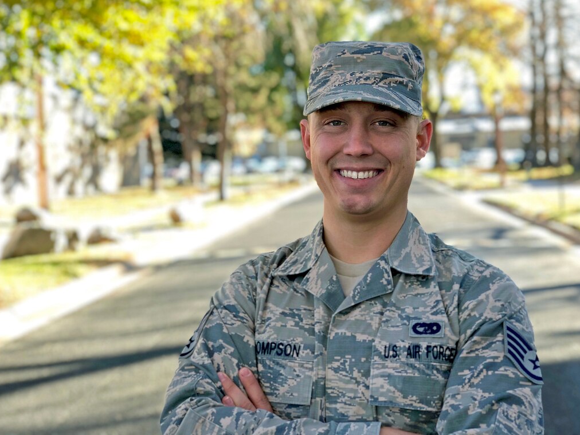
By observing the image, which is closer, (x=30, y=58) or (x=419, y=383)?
(x=419, y=383)

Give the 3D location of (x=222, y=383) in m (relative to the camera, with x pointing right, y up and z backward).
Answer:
(-0.20, -0.49, -2.28)

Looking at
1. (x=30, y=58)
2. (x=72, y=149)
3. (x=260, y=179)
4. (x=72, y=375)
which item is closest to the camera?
(x=72, y=375)

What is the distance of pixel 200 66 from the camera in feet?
48.9

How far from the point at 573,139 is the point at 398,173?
61.6 m

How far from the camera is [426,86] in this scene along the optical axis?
52.4 m

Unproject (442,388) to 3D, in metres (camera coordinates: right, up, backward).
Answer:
(0.41, -0.46, -2.08)

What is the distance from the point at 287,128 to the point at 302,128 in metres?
63.2

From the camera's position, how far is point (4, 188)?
2808 cm

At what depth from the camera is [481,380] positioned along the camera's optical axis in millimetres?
2042

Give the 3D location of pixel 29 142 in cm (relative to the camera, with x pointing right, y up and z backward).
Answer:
(-988, 285, -2924)

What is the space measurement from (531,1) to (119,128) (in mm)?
20021

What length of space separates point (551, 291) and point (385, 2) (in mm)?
42259

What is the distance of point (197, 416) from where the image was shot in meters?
2.19

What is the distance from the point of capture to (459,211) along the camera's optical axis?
21.8 meters

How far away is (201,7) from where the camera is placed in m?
11.3

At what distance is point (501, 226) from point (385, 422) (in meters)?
16.2

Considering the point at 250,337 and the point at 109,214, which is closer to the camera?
the point at 250,337

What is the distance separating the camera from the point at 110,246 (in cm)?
1478

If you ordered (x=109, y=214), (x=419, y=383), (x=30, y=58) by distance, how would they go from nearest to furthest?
(x=419, y=383), (x=30, y=58), (x=109, y=214)

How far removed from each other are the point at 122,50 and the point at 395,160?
9506 millimetres

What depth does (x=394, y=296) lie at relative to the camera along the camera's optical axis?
2.14 m

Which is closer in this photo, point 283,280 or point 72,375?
point 283,280
